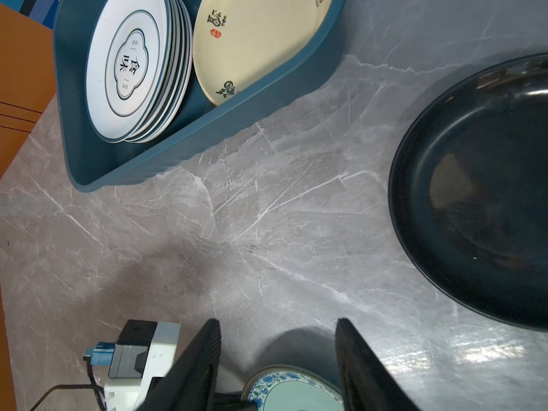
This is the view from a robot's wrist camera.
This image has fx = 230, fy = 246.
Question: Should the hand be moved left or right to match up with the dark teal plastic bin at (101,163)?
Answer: Left

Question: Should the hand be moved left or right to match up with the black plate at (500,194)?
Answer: Right

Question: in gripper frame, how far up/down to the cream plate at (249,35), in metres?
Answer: Up: 0.121 m

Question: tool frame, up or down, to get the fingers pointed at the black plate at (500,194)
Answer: Up

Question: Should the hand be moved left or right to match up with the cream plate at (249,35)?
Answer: Left

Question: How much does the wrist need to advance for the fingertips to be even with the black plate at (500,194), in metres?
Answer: 0.072 m

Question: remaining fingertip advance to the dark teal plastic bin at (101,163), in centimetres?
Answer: 23.8 cm

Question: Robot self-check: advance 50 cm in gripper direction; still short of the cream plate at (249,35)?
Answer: No

